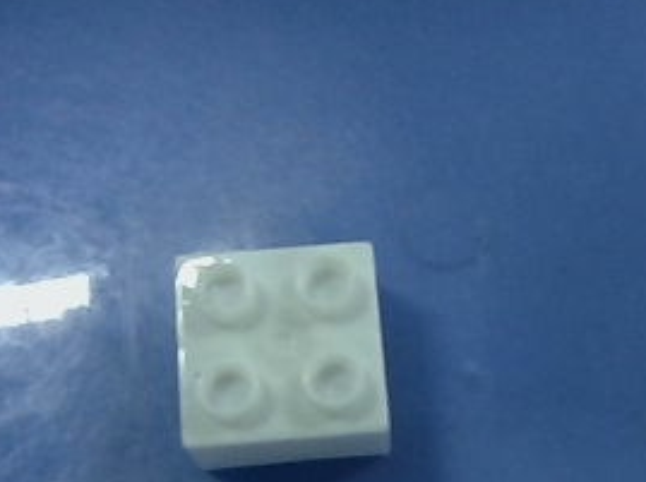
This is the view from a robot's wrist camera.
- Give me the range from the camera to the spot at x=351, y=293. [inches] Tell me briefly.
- The depth is 6.9 inches.
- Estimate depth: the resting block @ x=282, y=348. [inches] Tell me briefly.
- It's 6.8 inches away.
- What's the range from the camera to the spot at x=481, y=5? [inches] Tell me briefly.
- 8.6 inches or so.
